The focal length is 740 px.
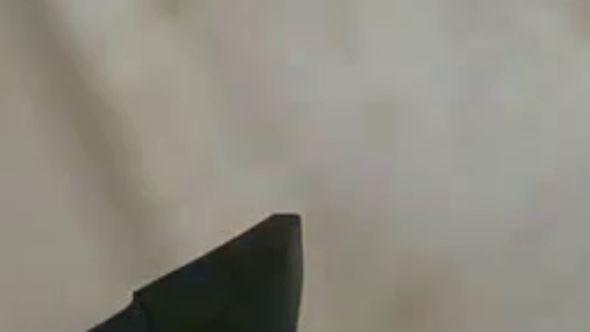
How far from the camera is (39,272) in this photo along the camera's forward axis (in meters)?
0.31

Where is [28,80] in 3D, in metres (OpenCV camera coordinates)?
(-0.108, -0.036, 0.318)

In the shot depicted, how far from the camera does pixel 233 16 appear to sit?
0.31m

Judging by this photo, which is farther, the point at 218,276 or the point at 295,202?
the point at 295,202

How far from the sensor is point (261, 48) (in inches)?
12.24

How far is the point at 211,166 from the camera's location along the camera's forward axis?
309 millimetres

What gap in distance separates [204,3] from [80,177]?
3.45 inches

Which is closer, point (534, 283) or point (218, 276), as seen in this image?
point (218, 276)

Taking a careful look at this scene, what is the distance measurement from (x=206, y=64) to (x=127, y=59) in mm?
33

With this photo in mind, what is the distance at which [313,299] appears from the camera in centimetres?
30.3

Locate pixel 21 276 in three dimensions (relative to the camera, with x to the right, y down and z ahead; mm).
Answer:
(-107, 43, 313)

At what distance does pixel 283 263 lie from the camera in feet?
0.30

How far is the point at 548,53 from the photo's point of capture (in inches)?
11.84

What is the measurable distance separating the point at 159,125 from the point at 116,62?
0.106 ft

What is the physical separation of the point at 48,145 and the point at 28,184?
17mm

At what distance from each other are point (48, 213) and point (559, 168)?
21.0 centimetres

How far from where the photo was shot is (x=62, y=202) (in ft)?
1.03

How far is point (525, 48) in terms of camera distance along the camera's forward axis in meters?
0.30

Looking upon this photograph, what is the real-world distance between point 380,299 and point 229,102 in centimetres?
10.2

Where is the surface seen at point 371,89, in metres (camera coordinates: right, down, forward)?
(0.033, -0.032, 0.306)
